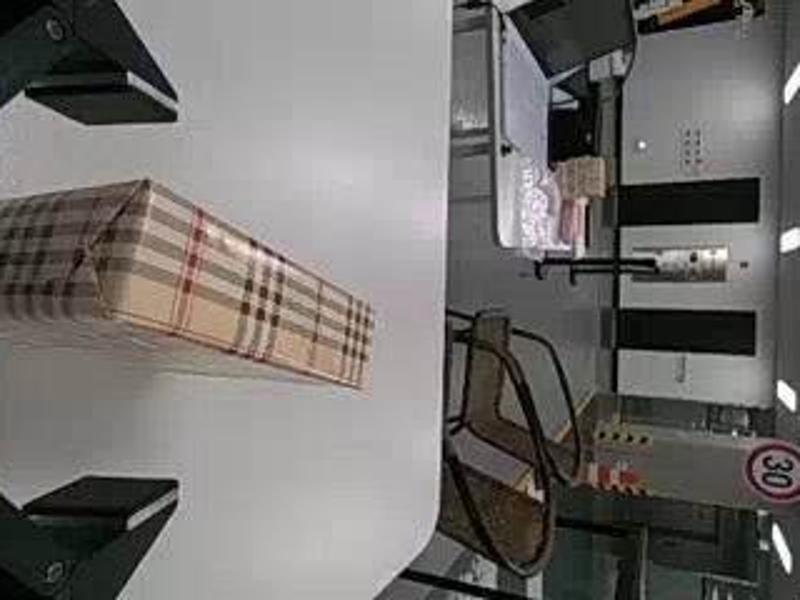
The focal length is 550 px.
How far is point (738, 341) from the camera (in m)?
8.821
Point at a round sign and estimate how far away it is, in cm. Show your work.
Pixel: (778, 468)
Opposite edges: (780, 443), (780, 501)
Apparent span = 501 - 443 = 58 px
Real span: about 44.8 cm
Depth = focal length * real span / apparent span = 550 * 44.8 / 58 = 424.8 cm
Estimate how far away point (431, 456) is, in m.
0.513
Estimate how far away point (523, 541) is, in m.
1.337
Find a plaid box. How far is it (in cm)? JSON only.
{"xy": [118, 276], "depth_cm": 10.7}
